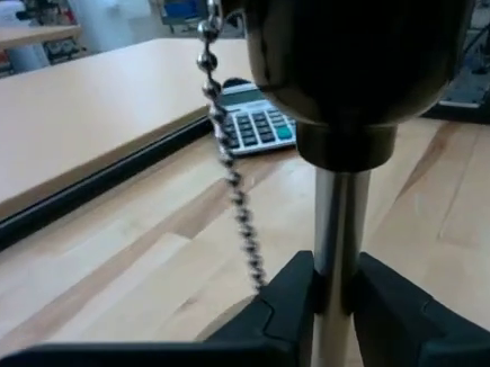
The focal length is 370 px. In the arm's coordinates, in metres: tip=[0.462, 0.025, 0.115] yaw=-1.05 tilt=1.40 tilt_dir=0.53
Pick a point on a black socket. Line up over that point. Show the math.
Black socket: pixel (359, 54)
Going straight down, the gripper lands: below the image
Gap right in the image ≈ 0.002 m
Gap up in the image ≈ -0.022 m, after correcting for the viewing angle (in raw pixels, the point is above the landing spot)
Image right, in the arm's axes = (cos(yaw), sin(yaw)) = (cos(-1.05), sin(-1.05)) = (0.498, -0.867)
Image up, in the arm's axes = (-sin(yaw), cos(yaw)) = (0.867, 0.498)
Move = gap right × image right + gap up × image up = 0.002 × (0.498, -0.867) + (-0.022) × (0.867, 0.498) = (-0.018, -0.013) m
Target = tip + move = (0.462, 0.025) + (-0.018, -0.013) = (0.444, 0.012) m
Distance to move = √((-0.018)² + (-0.013)²) = 0.022 m
Already lined up (within 0.02 m)? 0.022 ≥ 0.02, so no
